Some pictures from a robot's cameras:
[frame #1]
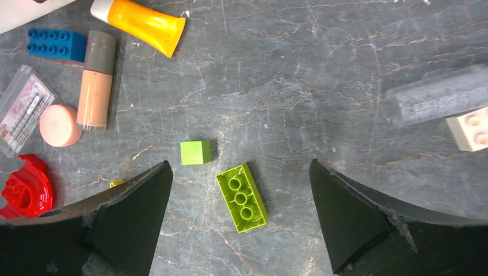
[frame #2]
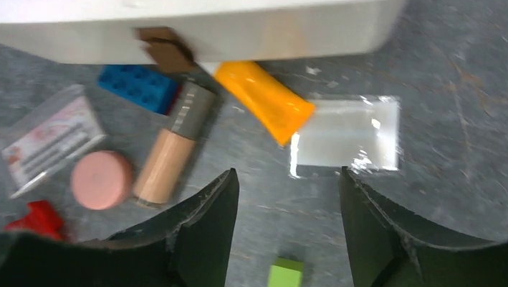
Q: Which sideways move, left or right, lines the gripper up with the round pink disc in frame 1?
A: Left
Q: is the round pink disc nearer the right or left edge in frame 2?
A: Left
